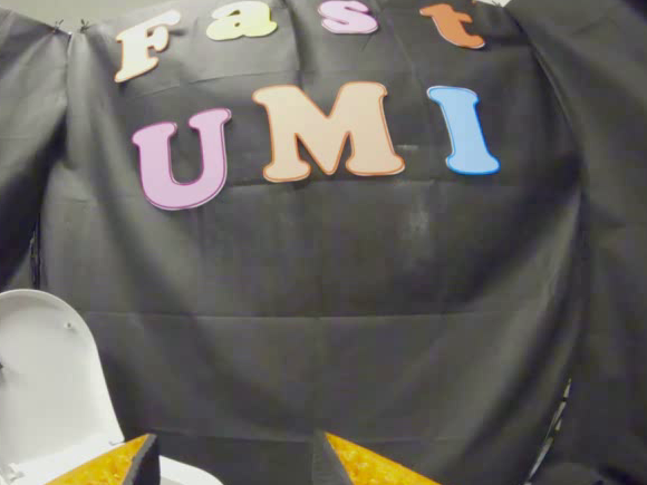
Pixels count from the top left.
the toilet lid distance from viewpoint (millimetres): 432
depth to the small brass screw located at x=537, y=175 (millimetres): Not in this picture.
measured depth of the point at x=491, y=183 (millimetres): 833
